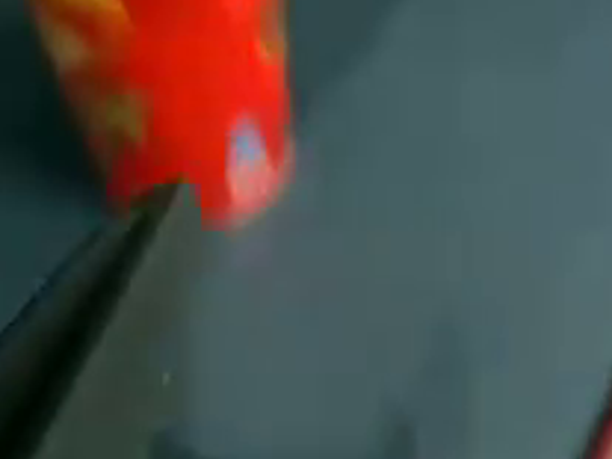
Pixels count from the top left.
* **real distance pixel 279,238 to pixel 427,114:** 7 centimeters.
* **pixel 450,273 z-depth:** 33 centimeters.
* **pixel 427,114 depth from viewpoint:** 36 centimeters.
* **pixel 279,238 depth from viewpoint:** 34 centimeters.
* **pixel 66,327 distance to camera:** 10 centimeters.
* **d(pixel 261,359, pixel 66,327):** 22 centimeters.
